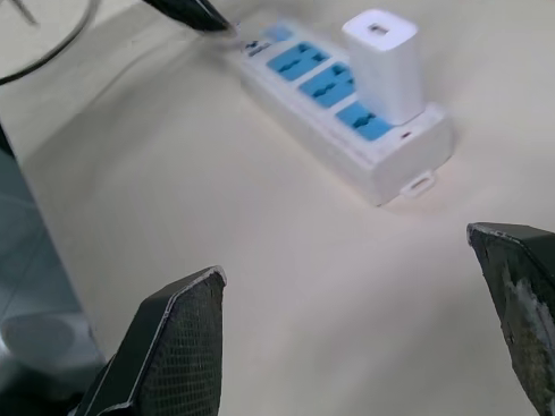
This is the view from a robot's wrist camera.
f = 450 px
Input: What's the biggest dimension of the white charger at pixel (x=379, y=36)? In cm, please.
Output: 5.4 centimeters.
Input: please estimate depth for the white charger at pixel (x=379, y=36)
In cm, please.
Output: 19.8 centimeters.
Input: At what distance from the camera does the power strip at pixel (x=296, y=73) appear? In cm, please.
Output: 26.6 centimeters.
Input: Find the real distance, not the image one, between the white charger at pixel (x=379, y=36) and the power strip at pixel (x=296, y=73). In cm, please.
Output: 7.9 centimeters.
